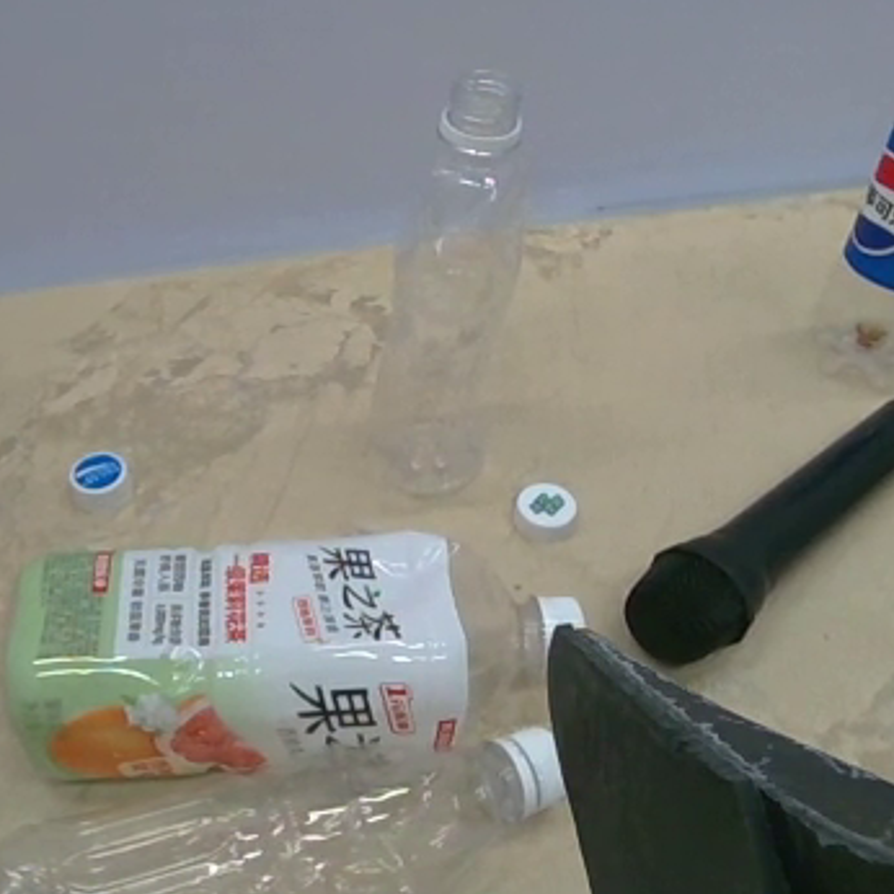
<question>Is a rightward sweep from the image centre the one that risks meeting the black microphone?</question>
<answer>yes</answer>
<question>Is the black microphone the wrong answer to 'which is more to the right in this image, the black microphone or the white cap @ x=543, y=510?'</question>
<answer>no</answer>
